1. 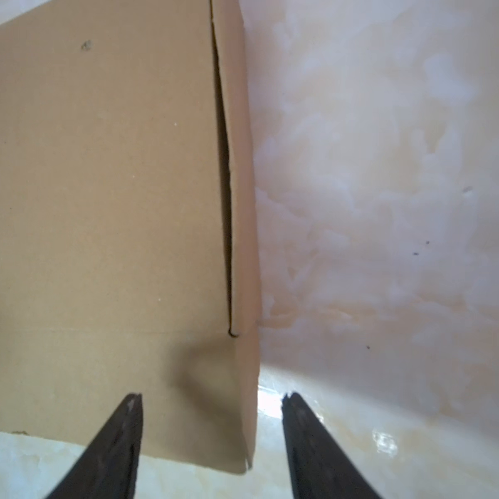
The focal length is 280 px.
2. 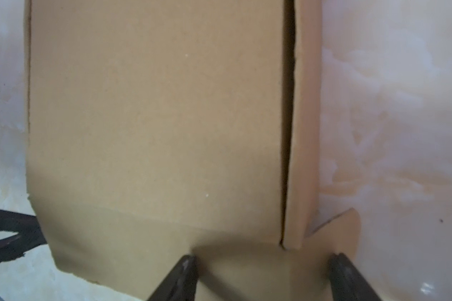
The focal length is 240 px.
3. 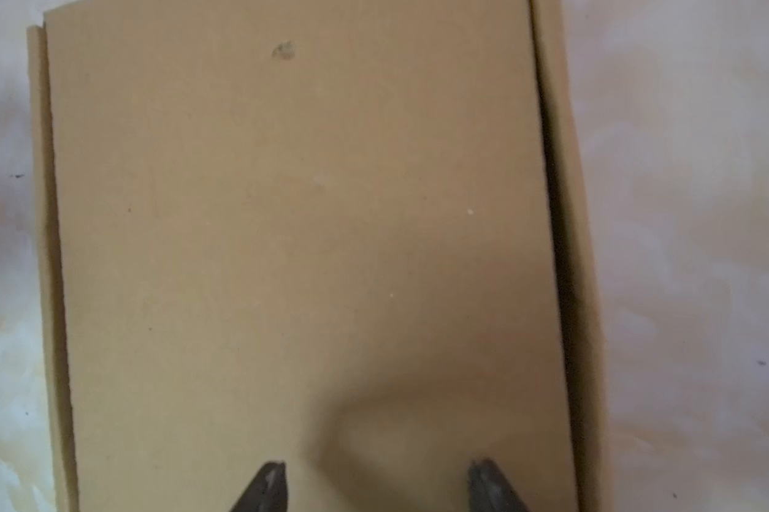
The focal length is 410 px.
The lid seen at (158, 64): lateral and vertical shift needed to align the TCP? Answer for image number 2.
Left by 0.040 m; up by 0.066 m
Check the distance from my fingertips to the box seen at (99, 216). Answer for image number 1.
0.086 m
